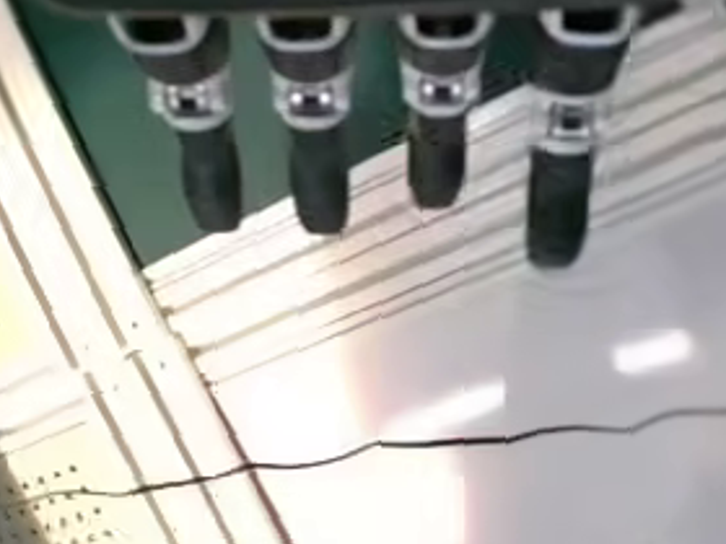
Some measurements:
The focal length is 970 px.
Checking the point at (672, 159) against the point at (348, 475), the one with less depth is the point at (672, 159).
The point at (372, 519) sits 785 mm from the camera.
Looking at the point at (172, 338) and the point at (690, 369), the one further back is the point at (172, 338).
The z-distance from the camera to the point at (644, 330) is 669 mm.
The distance between the lens and the point at (709, 356) is 654 mm.
